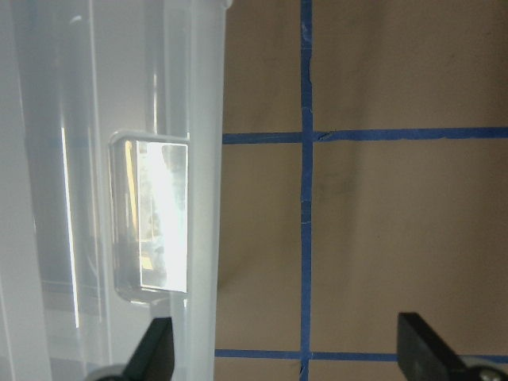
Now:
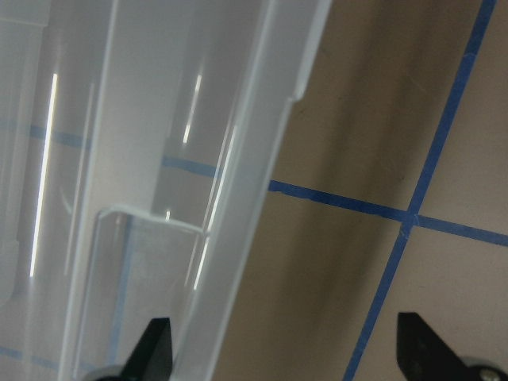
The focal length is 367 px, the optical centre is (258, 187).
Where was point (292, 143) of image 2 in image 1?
[449, 88]
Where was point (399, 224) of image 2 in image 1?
out of view
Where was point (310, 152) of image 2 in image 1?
[468, 92]
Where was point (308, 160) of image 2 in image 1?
[467, 100]
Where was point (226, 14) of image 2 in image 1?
out of view
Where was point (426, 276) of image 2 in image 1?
out of view
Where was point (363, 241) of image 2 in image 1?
out of view
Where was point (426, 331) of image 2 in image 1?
on the gripper
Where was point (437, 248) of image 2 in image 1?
out of view
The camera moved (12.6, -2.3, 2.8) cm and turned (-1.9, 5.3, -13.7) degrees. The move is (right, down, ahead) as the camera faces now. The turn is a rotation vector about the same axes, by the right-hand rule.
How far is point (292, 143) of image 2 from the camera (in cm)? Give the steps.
Match in image 1: (449, 88)
Lens distortion: small
With the camera's turn undone = (449, 88) rotated by (1.9, -5.3, 13.7) degrees = (428, 122)
Disparity in x = 428 - 292 = 136 px
Pixels from centre = 428 - 258 = 170 px
Depth = (focal length · move right - pixels from centre · move ahead) / disparity = (367 · 12.6 - 170 · 2.8) / 136 = (4624.2 - 476) / 136 = 4148.2 / 136 = 30.5 cm
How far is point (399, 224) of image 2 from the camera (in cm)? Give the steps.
Match in image 1: out of view, so can't triangulate
Estimated depth ≈ 31.9 cm
